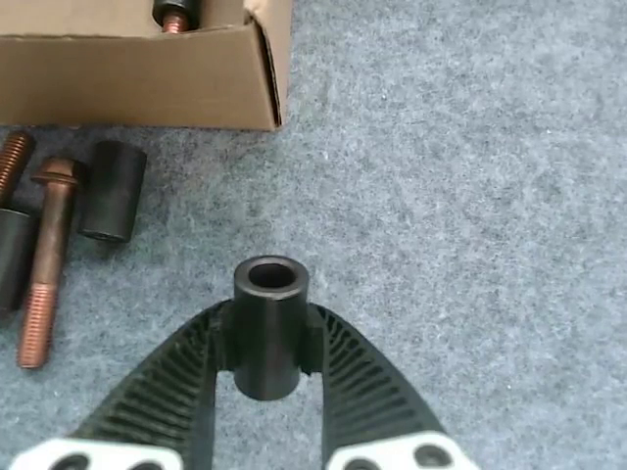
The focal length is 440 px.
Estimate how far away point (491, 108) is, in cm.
18.0
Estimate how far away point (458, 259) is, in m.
0.17
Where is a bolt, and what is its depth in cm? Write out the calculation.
Pixel: (49, 258)
Endpoints: (19, 366), (62, 157)
Size in the image = √((62 − 19)² + (366 − 157)²) = 213 px
Physical size ≈ 7.7 cm
Depth = focal length × physical size / size in the image = 440 × 7.7 / 213 = 15.9 cm
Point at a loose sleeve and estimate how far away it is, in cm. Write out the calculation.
Pixel: (113, 191)
Endpoints: (103, 240), (120, 142)
Size in the image = √((120 − 103)² + (240 − 142)²) = 99 px
Physical size ≈ 3.9 cm
Depth = focal length × physical size / size in the image = 440 × 3.9 / 99 = 17.3 cm
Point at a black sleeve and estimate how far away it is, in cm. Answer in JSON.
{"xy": [269, 295], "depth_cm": 10.6}
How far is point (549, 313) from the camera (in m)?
0.16
